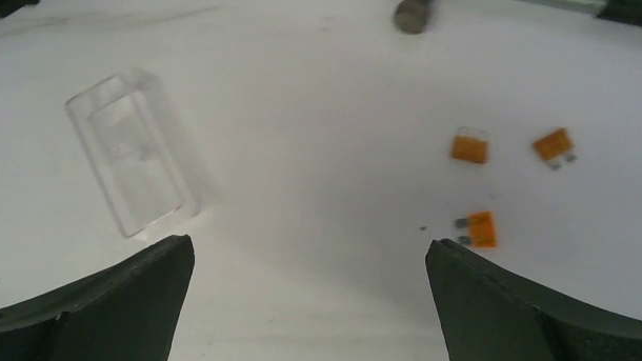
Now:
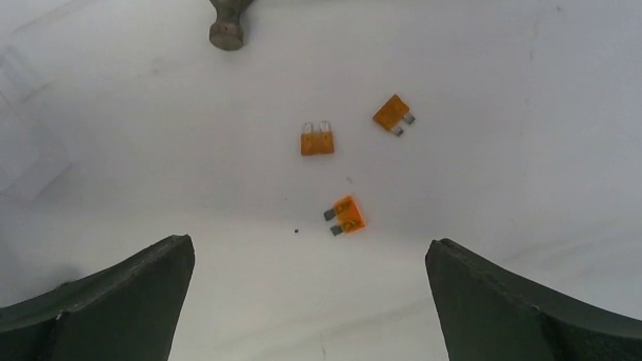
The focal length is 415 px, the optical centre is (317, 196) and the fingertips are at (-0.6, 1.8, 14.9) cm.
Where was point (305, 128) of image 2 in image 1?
[460, 131]
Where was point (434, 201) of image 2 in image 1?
[574, 244]
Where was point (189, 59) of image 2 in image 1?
[362, 27]
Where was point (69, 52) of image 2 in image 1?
out of view
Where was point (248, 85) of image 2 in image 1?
[414, 72]
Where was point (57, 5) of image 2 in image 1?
out of view
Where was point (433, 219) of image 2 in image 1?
[569, 259]
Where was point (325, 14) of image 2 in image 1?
[512, 28]
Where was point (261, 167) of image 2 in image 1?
[405, 155]
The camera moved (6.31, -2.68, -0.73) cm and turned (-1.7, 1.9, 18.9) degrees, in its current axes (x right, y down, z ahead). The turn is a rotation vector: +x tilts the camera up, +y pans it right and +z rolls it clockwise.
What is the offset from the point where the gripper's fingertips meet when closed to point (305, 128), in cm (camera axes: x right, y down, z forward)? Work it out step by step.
Match in image 1: (460, 131)
Lens distortion: small
Without the rotation = (460, 131) rotated by (1.7, -1.9, -18.9) degrees = (415, 79)
Parallax in x = 415 - 305 = 110 px
Pixels from centre = 415 - 317 = 98 px
Depth = (focal length * move right - pixels from centre * move ahead) / parallax = (415 * 6.31 - 98 * (-0.73)) / 110 = (2618.65 - (-71.54)) / 110 = 2690.19 / 110 = 24.5 cm
Right of the camera = (x - centre x) * depth / focal length = (305 - 317) * 24.5 / 415 = -0.7 cm
Down from the camera = (y - centre y) * depth / focal length = (128 - 196) * 24.5 / 415 = -4.0 cm
From the fingertips = (right, down, depth) - fingertips = (-0.7, -4.0, 24.5) - (-0.6, 1.8, 14.9) = (-0.1, -5.8, 9.6) cm
Between the fingers? no
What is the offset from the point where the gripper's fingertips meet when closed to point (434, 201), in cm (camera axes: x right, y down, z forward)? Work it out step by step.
Match in image 1: (574, 244)
Lens distortion: small
Without the rotation = (574, 244) rotated by (1.7, -1.9, -18.9) degrees = (555, 149)
Parallax in x = 555 - 434 = 121 px
Pixels from centre = 555 - 317 = 238 px
Depth = (focal length * move right - pixels from centre * move ahead) / parallax = (415 * 6.31 - 238 * (-0.73)) / 121 = (2618.65 - (-173.74)) / 121 = 2792.39 / 121 = 23.1 cm
Right of the camera = (x - centre x) * depth / focal length = (434 - 317) * 23.1 / 415 = 6.5 cm
Down from the camera = (y - centre y) * depth / focal length = (201 - 196) * 23.1 / 415 = 0.3 cm
From the fingertips = (right, down, depth) - fingertips = (6.5, 0.3, 23.1) - (-0.6, 1.8, 14.9) = (7.1, -1.5, 8.2) cm
Between the fingers? no
